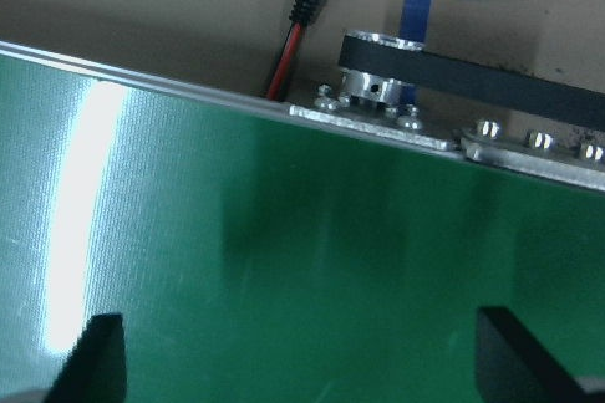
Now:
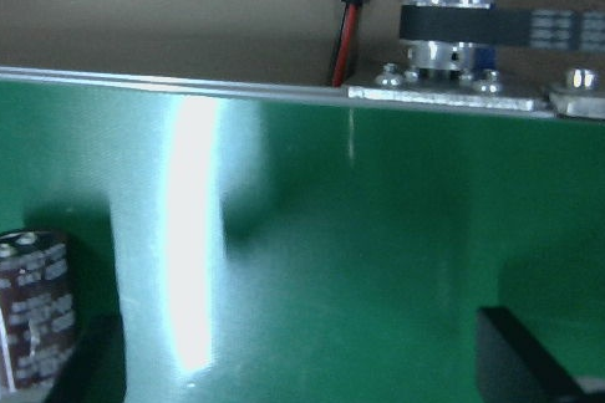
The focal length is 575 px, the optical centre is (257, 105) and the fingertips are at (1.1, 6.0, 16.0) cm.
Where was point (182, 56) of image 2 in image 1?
[126, 44]
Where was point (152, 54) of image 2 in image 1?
[95, 37]
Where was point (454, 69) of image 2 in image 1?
[382, 101]
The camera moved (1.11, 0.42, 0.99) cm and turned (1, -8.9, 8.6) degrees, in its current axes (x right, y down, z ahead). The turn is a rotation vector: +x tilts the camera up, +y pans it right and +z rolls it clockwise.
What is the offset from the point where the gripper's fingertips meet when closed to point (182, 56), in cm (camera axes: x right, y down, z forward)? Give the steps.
Match in image 1: (126, 44)
Lens distortion: small
Corrected for the turn = (126, 44) rotated by (-1, 8.9, -8.6) degrees = (211, 69)
Disparity in x = 211 − 182 = 29 px
Pixels from centre = 211 − 257 = -46 px
Depth = (focal length × move right − pixels from centre × move ahead) / disparity = (575 × 1.11 − (-46) × 0.99) / 29 = (638.25 − (-45.54)) / 29 = 683.79 / 29 = 23.6 cm
Right of the camera = (x − centre x) × depth / focal length = (182 − 257) × 23.6 / 575 = -3.1 cm
Down from the camera = (y − centre y) × depth / focal length = (56 − 105) × 23.6 / 575 = -2.0 cm
From the fingertips = (right, down, depth) − fingertips = (-3.1, -2.0, 23.6) − (1.1, 6.0, 16.0) = (-4.2, -8.0, 7.6) cm
Would the fingertips close on that exact spot? no
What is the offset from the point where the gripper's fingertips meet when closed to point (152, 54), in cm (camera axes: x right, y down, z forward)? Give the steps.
Match in image 1: (95, 37)
Lens distortion: small
Corrected for the turn = (95, 37) rotated by (-1, 8.9, -8.6) degrees = (181, 67)
Disparity in x = 181 − 152 = 29 px
Pixels from centre = 181 − 257 = -76 px
Depth = (focal length × move right − pixels from centre × move ahead) / disparity = (575 × 1.11 − (-76) × 0.99) / 29 = (638.25 − (-75.24)) / 29 = 713.49 / 29 = 24.6 cm
Right of the camera = (x − centre x) × depth / focal length = (152 − 257) × 24.6 / 575 = -4.5 cm
Down from the camera = (y − centre y) × depth / focal length = (54 − 105) × 24.6 / 575 = -2.2 cm
From the fingertips = (right, down, depth) − fingertips = (-4.5, -2.2, 24.6) − (1.1, 6.0, 16.0) = (-5.6, -8.2, 8.6) cm
Would the fingertips close on that exact spot? no
